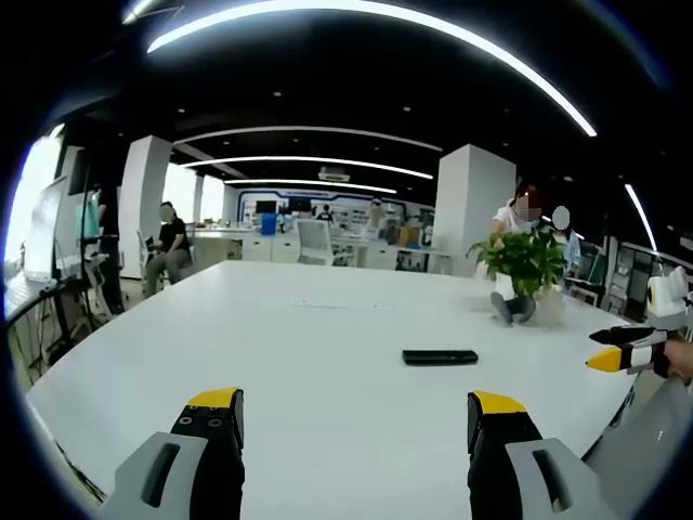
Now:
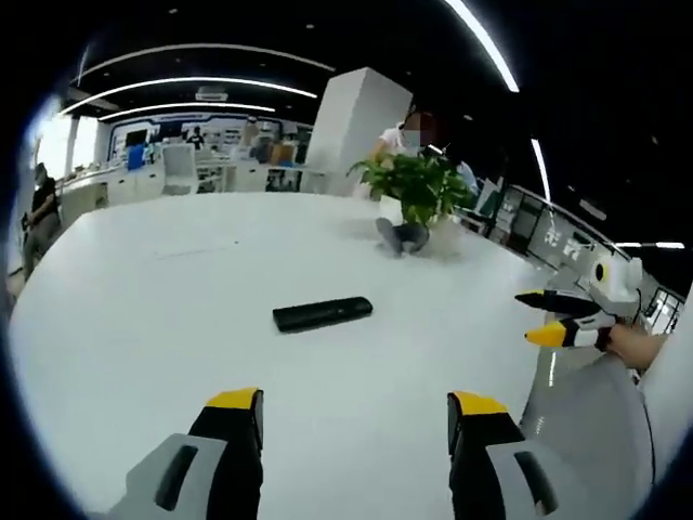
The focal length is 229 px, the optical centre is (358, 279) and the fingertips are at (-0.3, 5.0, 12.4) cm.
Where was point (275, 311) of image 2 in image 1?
[404, 351]
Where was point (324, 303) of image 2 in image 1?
[441, 351]
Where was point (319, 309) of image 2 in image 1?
[437, 354]
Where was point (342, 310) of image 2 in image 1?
[454, 357]
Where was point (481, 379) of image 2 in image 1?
[566, 422]
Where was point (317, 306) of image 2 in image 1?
[436, 352]
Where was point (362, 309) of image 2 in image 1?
[469, 358]
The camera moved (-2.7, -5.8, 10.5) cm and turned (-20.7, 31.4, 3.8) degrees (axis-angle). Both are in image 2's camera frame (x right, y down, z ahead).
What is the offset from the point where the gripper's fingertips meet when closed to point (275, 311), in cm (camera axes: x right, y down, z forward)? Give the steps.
Same point in image 1: (404, 351)
Lens distortion: too large to triangulate
Depth ≈ 28.8 cm
Right of the camera ≈ -11.0 cm
Down from the camera ≈ 4.3 cm
From the fingertips = (right, down, depth) − fingertips = (-11.0, 4.3, 28.8) − (-0.3, 5.0, 12.4) = (-10.7, -0.7, 16.4) cm
Between the fingers? no
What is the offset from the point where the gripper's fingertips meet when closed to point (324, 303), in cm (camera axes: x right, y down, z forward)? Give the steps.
Same point in image 1: (441, 351)
Lens distortion: too large to triangulate
Depth ≈ 32.8 cm
Right of the camera = (x − centre x) × depth ÷ focal length = (324 − 358) × 32.8 ÷ 229 = -4.9 cm
Down from the camera = (y − centre y) × depth ÷ focal length = (303 − 279) × 32.8 ÷ 229 = 3.4 cm
From the fingertips = (right, down, depth) − fingertips = (-4.9, 3.4, 32.8) − (-0.3, 5.0, 12.4) = (-4.6, -1.6, 20.4) cm
Between the fingers? no
